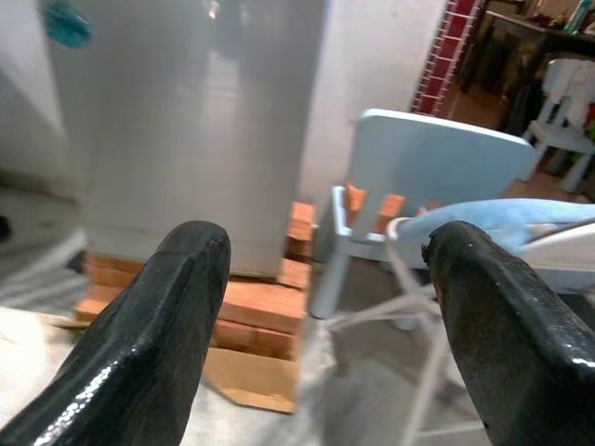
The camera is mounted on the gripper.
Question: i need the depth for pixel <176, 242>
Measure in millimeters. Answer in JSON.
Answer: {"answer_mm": 85}

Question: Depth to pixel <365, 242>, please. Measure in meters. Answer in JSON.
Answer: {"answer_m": 0.930}

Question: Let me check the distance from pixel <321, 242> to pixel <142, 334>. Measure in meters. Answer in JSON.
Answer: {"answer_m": 1.110}

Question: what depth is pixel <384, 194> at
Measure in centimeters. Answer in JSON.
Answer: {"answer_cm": 83.4}

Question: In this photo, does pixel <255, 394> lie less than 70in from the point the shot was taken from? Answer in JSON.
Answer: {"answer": true}

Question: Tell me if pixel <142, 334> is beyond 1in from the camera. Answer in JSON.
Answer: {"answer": true}

